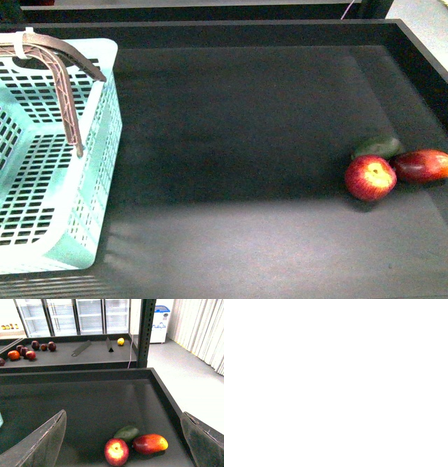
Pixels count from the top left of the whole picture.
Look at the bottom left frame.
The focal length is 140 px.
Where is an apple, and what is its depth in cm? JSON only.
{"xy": [116, 451], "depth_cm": 43.2}
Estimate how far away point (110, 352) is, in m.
1.282
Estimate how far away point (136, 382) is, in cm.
87.6
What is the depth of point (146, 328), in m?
0.754
